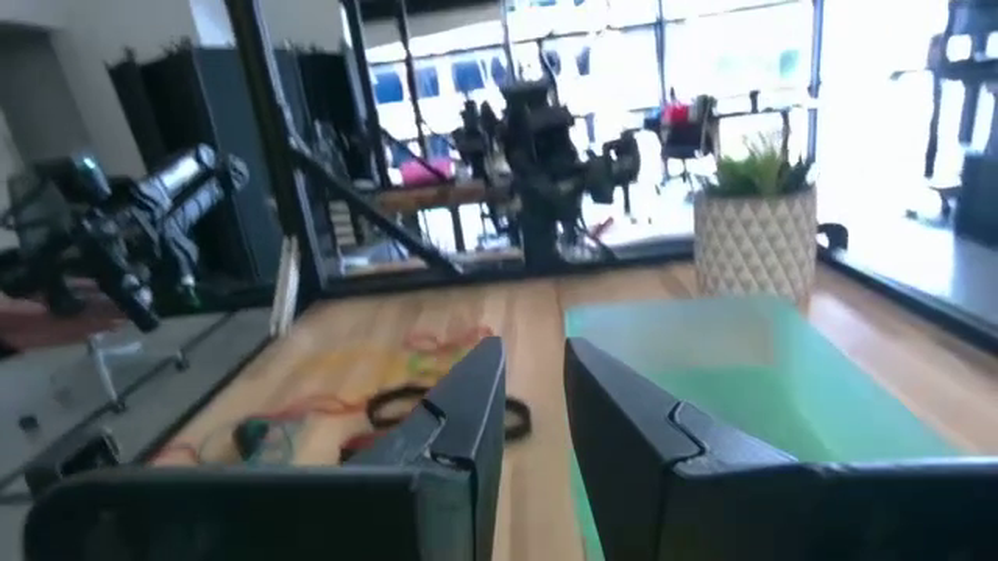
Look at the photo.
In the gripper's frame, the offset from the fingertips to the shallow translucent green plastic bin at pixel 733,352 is 19.8cm to the right, 16.4cm down and 30.0cm forward.
